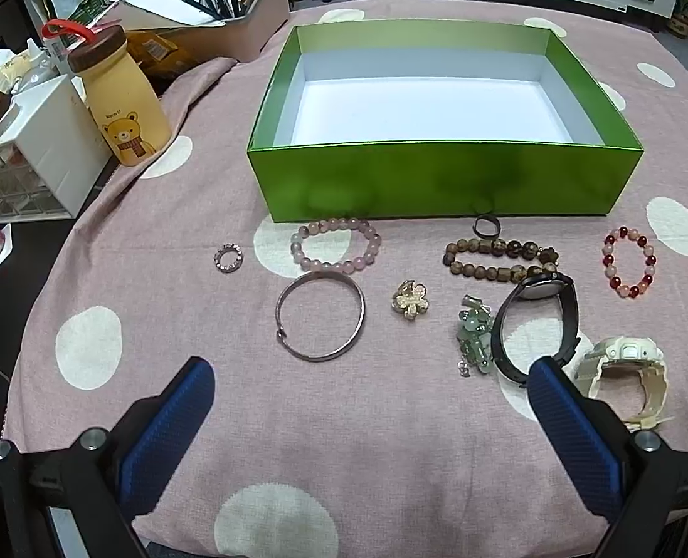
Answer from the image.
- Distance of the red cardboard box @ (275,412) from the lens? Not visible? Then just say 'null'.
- null
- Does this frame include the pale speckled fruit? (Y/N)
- N
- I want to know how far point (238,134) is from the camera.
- About 0.353 meters
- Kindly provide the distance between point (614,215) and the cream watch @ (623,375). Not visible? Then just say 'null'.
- About 0.140 meters
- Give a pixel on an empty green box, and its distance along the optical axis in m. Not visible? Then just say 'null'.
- (446,181), 0.243 meters
